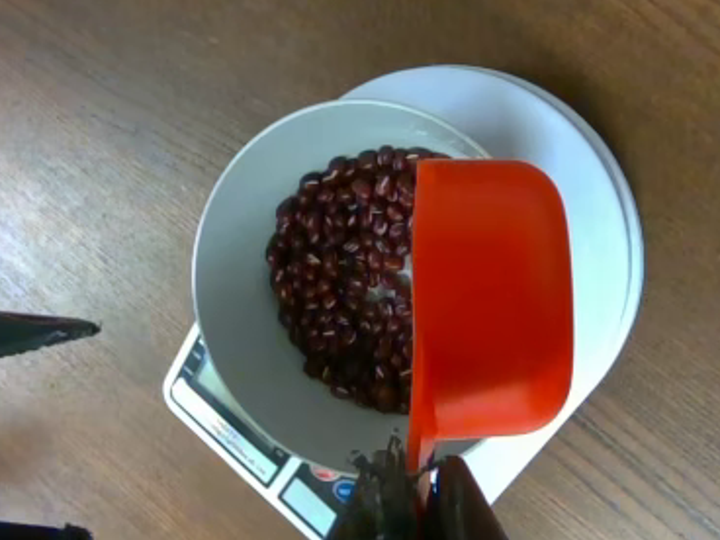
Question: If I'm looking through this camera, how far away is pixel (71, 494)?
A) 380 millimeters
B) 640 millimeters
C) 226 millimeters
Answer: A

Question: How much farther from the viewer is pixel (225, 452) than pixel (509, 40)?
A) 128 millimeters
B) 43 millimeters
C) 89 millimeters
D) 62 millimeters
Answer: D

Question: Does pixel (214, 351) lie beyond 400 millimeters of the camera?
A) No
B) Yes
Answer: A

